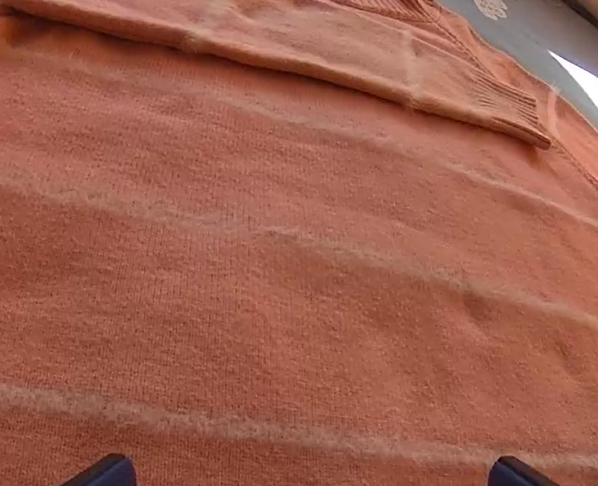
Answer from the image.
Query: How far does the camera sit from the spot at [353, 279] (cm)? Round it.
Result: approx. 24 cm
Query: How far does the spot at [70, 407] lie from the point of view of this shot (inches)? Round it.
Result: approx. 6 in
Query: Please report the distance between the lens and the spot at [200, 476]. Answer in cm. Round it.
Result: approx. 16 cm
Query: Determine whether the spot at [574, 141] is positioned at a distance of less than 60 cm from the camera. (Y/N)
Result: Y
